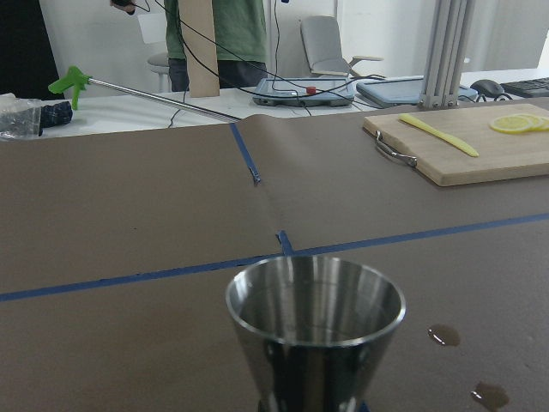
### Of the two, the spot at pixel <173, 96> and the spot at pixel <313, 291>, which one is farther back?
A: the spot at pixel <313, 291> B: the spot at pixel <173, 96>
B

### Give me the range from the camera to the spot at pixel <336, 264>.
A: 106 millimeters B: 74 millimeters C: 152 millimeters D: 217 millimeters
D

### How much distance lies between the spot at pixel <423, 230> and the spot at pixel <508, 378>, point to point?
A: 171 millimeters B: 101 millimeters C: 60 millimeters
A

### closer one? the spot at pixel <423, 230> / the spot at pixel <378, 387>
A: the spot at pixel <423, 230> B: the spot at pixel <378, 387>
B

### Camera distance of the spot at pixel <521, 101>?
A: 512 millimeters B: 792 millimeters
B

### Using depth, how far is the spot at pixel <173, 96> from the spot at pixel <521, 101>?
A: 958 millimeters B: 2091 millimeters
A

